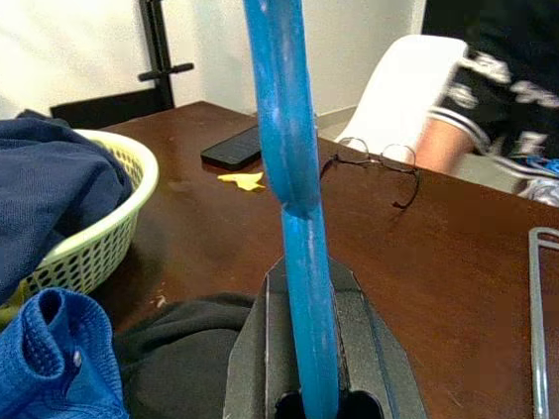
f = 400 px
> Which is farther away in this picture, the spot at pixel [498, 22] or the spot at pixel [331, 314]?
the spot at pixel [498, 22]
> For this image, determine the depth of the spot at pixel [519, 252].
about 0.413 metres
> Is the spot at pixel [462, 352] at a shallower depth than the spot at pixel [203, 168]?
yes
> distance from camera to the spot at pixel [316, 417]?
about 0.063 metres
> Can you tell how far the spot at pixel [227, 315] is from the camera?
about 0.288 metres
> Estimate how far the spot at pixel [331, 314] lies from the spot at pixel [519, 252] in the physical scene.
about 0.425 metres
